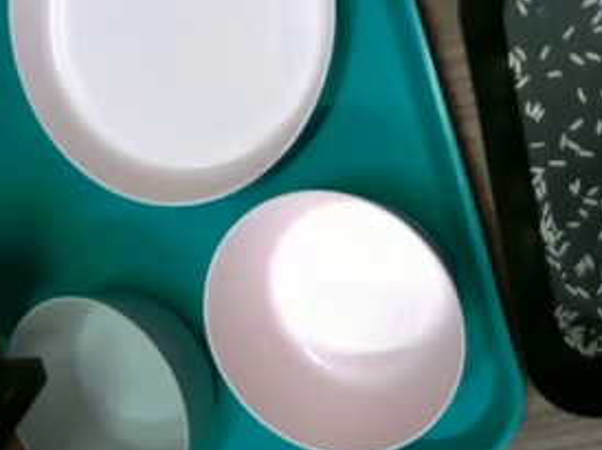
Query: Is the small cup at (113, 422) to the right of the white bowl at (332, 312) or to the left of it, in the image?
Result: left
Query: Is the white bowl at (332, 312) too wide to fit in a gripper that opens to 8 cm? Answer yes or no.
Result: yes
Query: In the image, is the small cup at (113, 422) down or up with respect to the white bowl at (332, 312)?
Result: down
